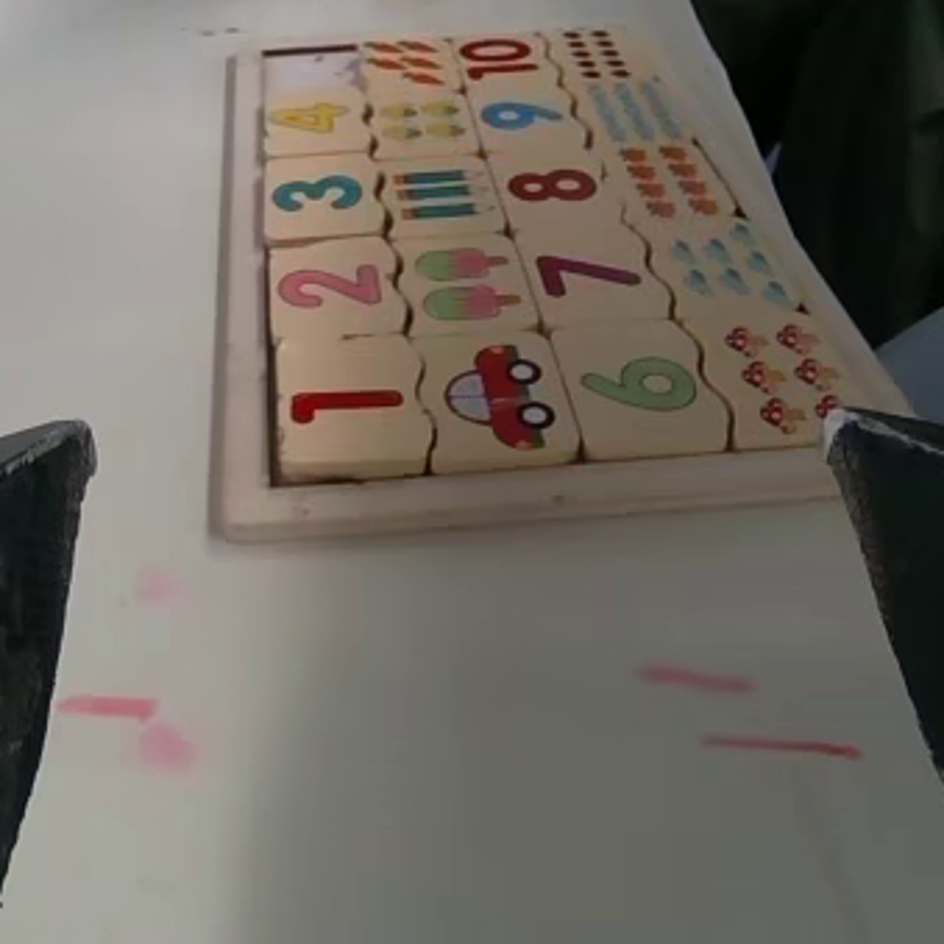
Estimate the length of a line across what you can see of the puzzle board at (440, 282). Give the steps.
True size ≈ 13.0 cm
Edges: (225, 293), (809, 265)
Apparent size = sqrt((809 - 225)^2 + (293 - 265)^2) = 585 px
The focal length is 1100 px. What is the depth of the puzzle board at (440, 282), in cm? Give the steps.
Distance from the camera = focal length * true size / apparent size = 1100 * 13.0 / 585 = 24.4 cm
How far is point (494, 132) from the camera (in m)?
0.290
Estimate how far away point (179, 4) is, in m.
0.375
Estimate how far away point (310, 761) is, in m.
0.158
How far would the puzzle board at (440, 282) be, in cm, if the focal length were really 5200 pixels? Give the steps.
Distance from the camera = focal length * true size / apparent size = 5200 * 13.0 / 585 = 115.6 cm
